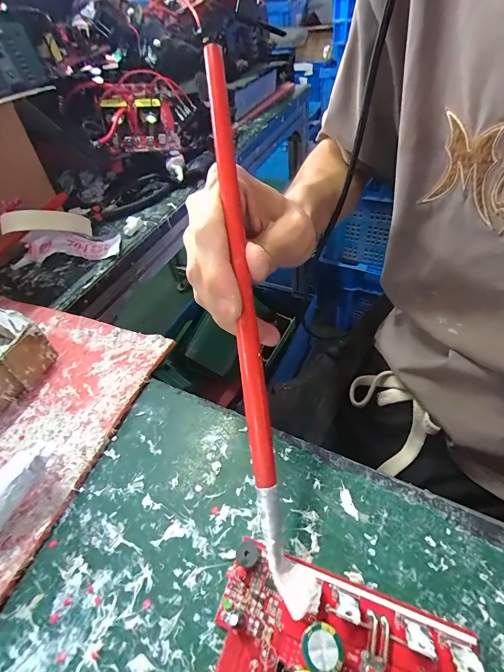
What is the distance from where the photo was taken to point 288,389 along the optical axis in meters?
0.46

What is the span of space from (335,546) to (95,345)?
232 millimetres

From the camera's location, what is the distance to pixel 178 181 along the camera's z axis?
45.5cm

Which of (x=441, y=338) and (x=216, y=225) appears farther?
(x=441, y=338)

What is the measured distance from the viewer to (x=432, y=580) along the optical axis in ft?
0.52

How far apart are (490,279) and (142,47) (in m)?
0.60

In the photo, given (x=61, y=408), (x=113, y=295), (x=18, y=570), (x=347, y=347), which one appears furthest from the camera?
(x=347, y=347)

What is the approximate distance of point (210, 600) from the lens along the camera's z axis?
0.16 meters

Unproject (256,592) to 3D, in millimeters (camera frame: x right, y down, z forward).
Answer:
(2, 124, 159)

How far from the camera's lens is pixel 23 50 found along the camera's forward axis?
319 mm

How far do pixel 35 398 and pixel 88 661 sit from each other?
168 millimetres

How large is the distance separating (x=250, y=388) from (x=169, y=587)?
0.11m

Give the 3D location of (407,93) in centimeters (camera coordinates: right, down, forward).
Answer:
(11.2, -17.5, 23.9)

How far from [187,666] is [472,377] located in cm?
28.8

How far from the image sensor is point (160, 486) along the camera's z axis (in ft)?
0.66

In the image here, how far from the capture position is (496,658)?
138 mm

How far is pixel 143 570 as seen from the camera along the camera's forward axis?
0.17m

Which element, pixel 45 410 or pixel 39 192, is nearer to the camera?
pixel 45 410

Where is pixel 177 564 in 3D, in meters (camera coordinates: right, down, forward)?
(-0.039, 0.121, 0.172)

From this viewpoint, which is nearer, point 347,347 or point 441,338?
point 441,338

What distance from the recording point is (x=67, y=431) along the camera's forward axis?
22.6cm

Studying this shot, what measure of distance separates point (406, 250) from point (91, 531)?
0.32 meters

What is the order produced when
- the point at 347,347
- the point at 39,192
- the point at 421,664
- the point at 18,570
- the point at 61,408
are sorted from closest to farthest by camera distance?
the point at 421,664
the point at 18,570
the point at 61,408
the point at 347,347
the point at 39,192
